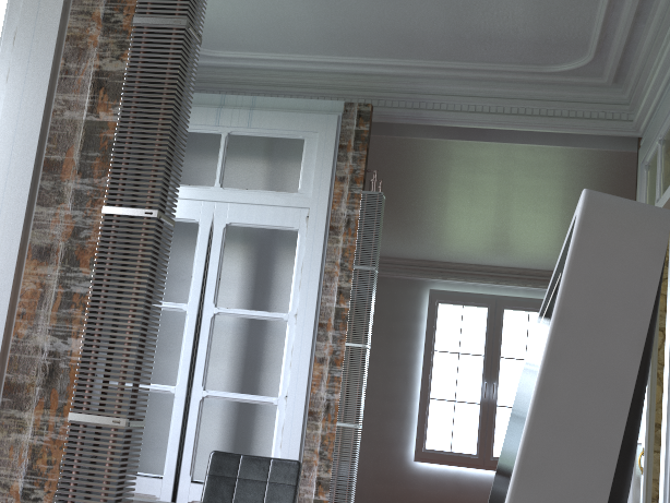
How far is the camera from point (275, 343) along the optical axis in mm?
5380

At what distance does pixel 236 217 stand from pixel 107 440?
132 inches

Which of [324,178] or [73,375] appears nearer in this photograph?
[73,375]

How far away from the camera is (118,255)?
1.87m

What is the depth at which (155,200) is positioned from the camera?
1874 millimetres

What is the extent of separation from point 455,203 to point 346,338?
3624 mm

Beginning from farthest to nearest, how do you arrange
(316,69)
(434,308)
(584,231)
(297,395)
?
(434,308) > (316,69) > (297,395) > (584,231)

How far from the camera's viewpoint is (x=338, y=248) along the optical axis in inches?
199

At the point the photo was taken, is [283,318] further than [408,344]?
No

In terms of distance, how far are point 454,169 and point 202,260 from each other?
8.74 ft

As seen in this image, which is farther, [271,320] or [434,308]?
[434,308]

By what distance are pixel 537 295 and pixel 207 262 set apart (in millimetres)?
6893

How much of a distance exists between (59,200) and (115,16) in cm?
40

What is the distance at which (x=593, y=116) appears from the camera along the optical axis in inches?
205

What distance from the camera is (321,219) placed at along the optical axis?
508cm

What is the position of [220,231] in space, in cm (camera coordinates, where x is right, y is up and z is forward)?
(-61, 11, 517)

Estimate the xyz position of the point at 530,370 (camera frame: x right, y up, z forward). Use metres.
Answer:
(0.07, -0.04, 0.34)

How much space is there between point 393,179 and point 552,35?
324 cm

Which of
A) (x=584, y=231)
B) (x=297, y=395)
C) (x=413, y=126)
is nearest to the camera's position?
(x=584, y=231)

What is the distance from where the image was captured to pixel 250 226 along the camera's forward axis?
5167 millimetres

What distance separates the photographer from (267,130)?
5231 mm

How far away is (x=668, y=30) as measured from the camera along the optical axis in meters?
4.09

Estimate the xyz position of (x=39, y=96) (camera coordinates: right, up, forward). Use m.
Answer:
(-0.61, 0.32, 1.99)
